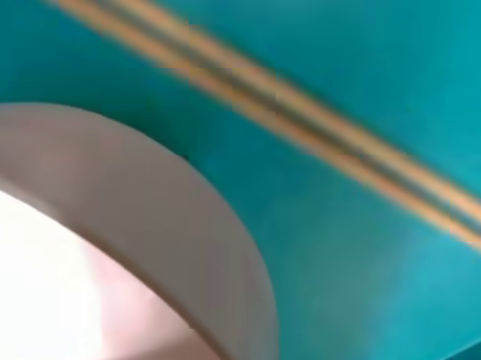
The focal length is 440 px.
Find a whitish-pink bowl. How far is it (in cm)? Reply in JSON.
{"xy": [45, 280], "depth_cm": 13.4}
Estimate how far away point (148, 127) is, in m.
0.170
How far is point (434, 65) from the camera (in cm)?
16.1
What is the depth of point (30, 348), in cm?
13.7
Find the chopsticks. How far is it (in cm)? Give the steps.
Position in the image: (315, 124)
Edges: (300, 147), (324, 106)
Size in pixels = sqrt((324 - 300)^2 + (147 - 106)^2) = 48 px
True size ≈ 1.8 cm
Distance from the camera = focal length * true size / size in pixels = 440 * 1.8 / 48 = 16.5 cm
